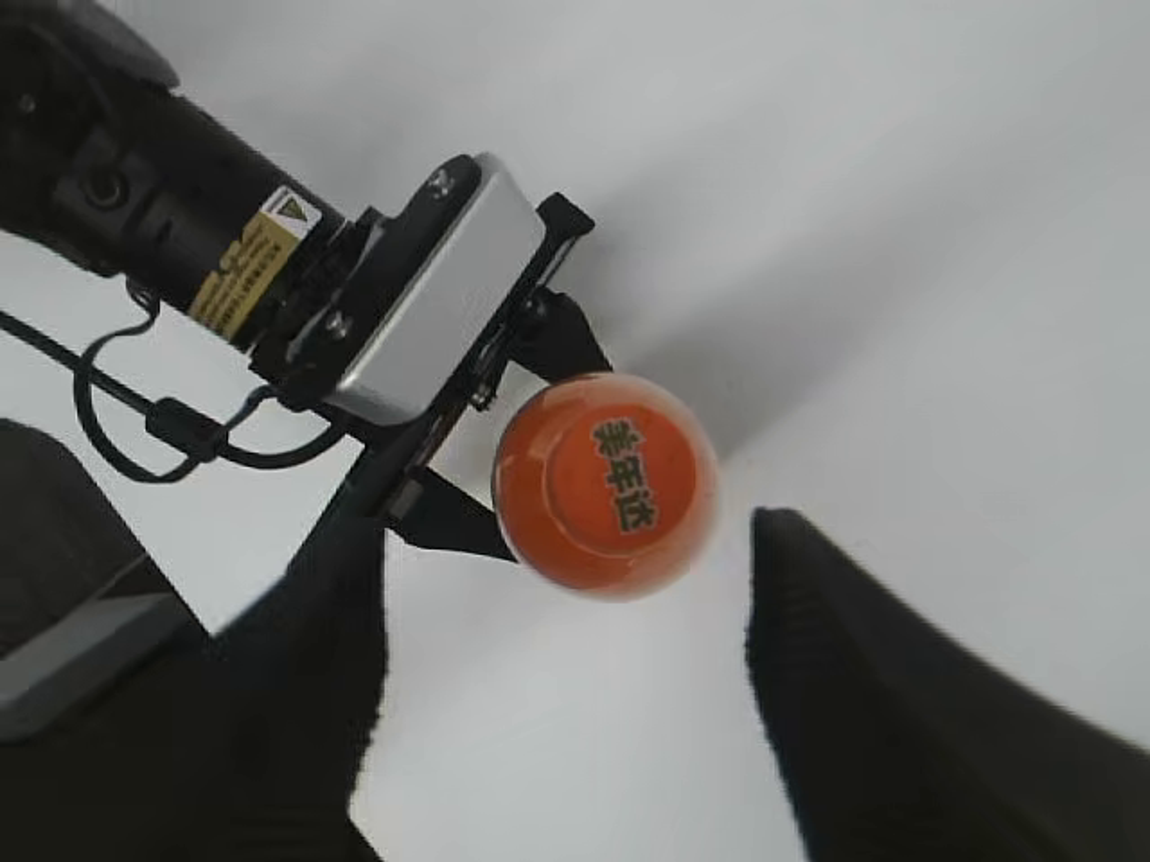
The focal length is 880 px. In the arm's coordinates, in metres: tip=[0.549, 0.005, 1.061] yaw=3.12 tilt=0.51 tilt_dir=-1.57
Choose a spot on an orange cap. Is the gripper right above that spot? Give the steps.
Orange cap: at (604, 466)
Where the gripper would land: (568, 548)
Gap right in the image ≈ 0.007 m
Gap up in the image ≈ 0.016 m
Image right, in the arm's axes = (cos(yaw), sin(yaw)) = (cos(3.12), sin(3.12)) = (-1.000, 0.022)
Image up, in the arm's axes = (-sin(yaw), cos(yaw)) = (-0.022, -1.000)
Move = gap right × image right + gap up × image up = 0.007 × (-1.000, 0.022) + 0.016 × (-0.022, -1.000) = (-0.007, -0.016) m
Goal = tip + move = (0.549, 0.005) + (-0.007, -0.016) = (0.542, -0.011) m
Length of the move = √((-0.007)² + (-0.016)²) = 0.017 m
Lined up (within 0.02 m)? 0.017 < 0.02, so yes
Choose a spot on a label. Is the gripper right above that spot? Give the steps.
Label: at (229, 295)
Where the gripper would land: (568, 548)
Gap right in the image ≈ -0.103 m
Gap up in the image ≈ 0.069 m
Image right, in the arm's axes = (cos(yaw), sin(yaw)) = (cos(3.12), sin(3.12)) = (-1.000, 0.022)
Image up, in the arm's axes = (-sin(yaw), cos(yaw)) = (-0.022, -1.000)
Move = gap right × image right + gap up × image up = -0.103 × (-1.000, 0.022) + 0.069 × (-0.022, -1.000) = (0.101, -0.071) m
Goal = tip + move = (0.549, 0.005) + (0.101, -0.071) = (0.650, -0.066) m
Length of the move = √(0.101² + (-0.071)²) = 0.123 m
Lined up (within 0.02 m)? 0.123 ≥ 0.02, so no
